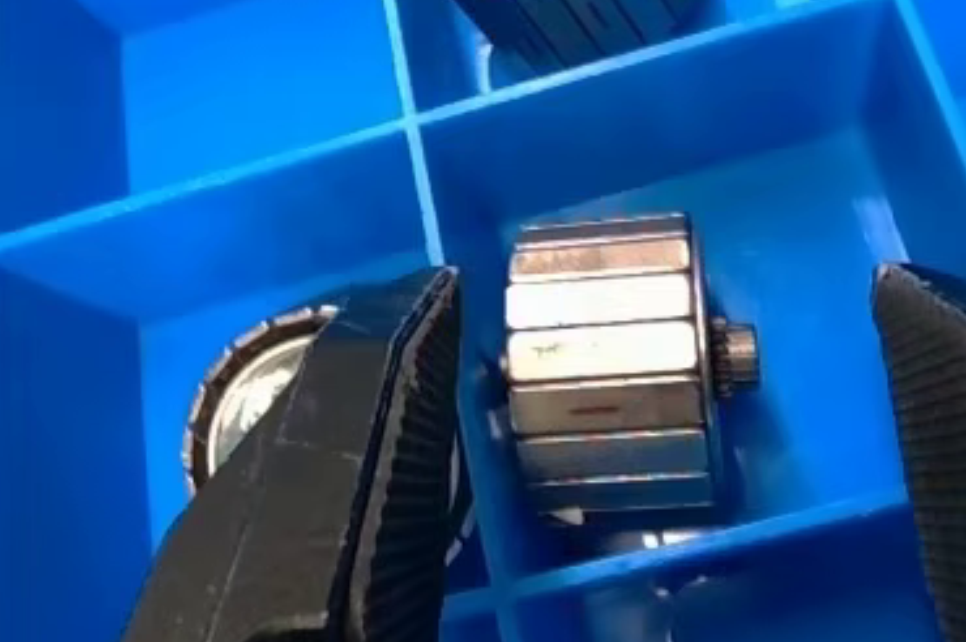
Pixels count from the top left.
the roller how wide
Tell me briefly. It measures about 1.1 inches.
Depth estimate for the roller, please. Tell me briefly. That's 4.2 inches.
